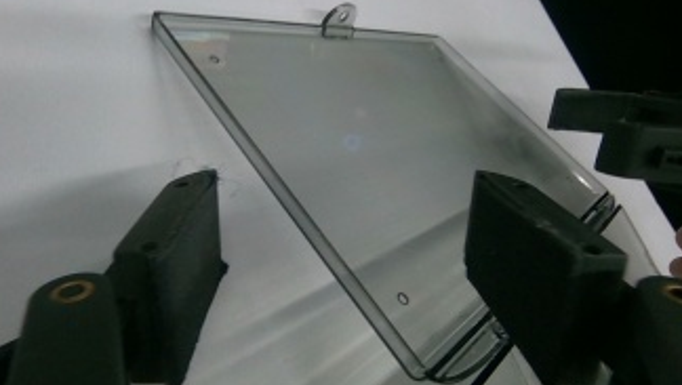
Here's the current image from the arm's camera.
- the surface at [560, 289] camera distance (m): 0.07
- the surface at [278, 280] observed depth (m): 0.13
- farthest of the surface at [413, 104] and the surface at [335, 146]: surface at [413, 104]
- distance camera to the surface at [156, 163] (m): 0.12
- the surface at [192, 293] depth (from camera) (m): 0.08
